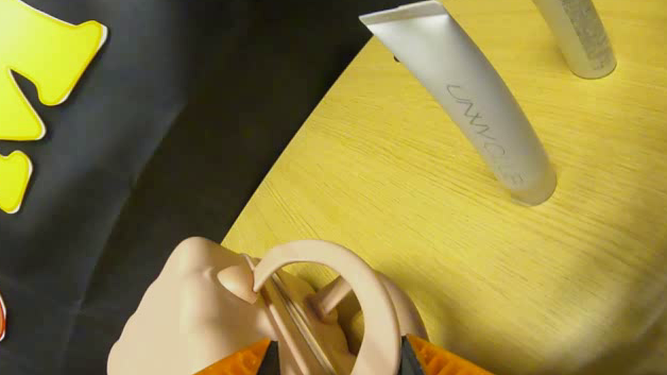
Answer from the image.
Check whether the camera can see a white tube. Yep
